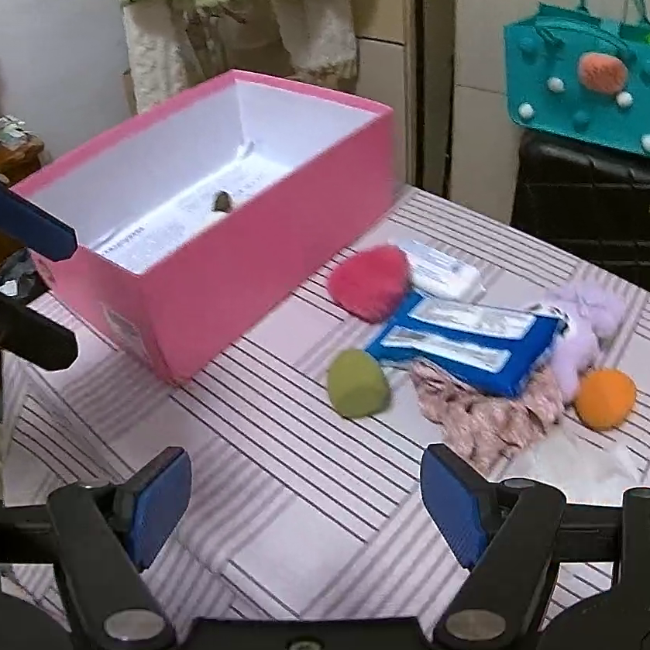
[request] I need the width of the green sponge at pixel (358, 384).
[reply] 0.04 m
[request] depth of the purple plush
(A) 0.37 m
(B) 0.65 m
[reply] (A) 0.37 m
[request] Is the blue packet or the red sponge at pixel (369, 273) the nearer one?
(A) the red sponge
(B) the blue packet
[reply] (B) the blue packet
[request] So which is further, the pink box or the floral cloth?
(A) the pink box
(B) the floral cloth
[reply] (A) the pink box
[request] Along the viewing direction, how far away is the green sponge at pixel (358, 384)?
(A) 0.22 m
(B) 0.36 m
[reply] (B) 0.36 m
